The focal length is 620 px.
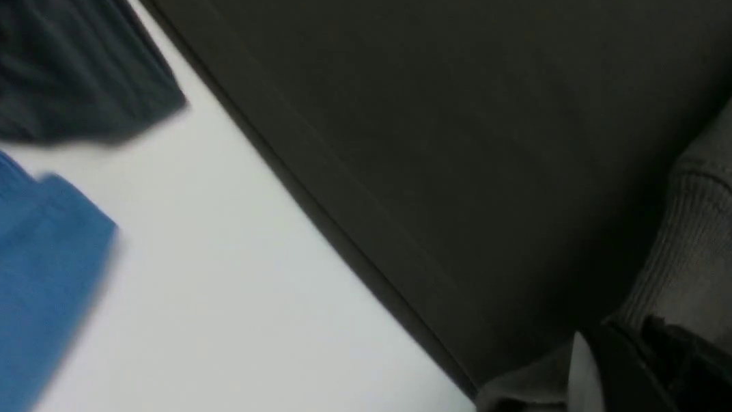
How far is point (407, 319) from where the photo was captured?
281 millimetres

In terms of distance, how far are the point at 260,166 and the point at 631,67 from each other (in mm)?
180

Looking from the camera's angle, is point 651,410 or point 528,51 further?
point 528,51

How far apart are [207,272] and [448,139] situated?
129 mm

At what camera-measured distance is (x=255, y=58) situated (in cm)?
30.1

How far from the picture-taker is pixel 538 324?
0.276 m

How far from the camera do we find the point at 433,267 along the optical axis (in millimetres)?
282

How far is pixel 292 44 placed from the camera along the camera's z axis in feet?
0.985

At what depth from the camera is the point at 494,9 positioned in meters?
0.293

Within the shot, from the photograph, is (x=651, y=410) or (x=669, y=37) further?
(x=669, y=37)

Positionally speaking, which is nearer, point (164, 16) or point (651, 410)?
point (651, 410)

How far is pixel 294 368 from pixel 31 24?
0.199 m

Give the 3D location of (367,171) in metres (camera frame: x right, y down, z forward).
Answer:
(0.001, -0.016, 0.290)

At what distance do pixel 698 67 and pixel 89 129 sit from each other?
28.3cm

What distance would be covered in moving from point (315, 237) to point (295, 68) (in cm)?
8.2

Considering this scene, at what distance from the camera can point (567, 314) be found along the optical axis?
0.276 metres

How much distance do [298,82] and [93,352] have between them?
0.157m

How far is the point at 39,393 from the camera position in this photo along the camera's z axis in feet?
0.942

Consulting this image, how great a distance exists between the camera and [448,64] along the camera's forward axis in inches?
11.51

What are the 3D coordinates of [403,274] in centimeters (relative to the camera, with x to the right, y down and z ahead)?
(1.7, 3.1, 28.2)

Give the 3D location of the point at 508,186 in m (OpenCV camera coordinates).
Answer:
(0.066, -0.009, 0.284)
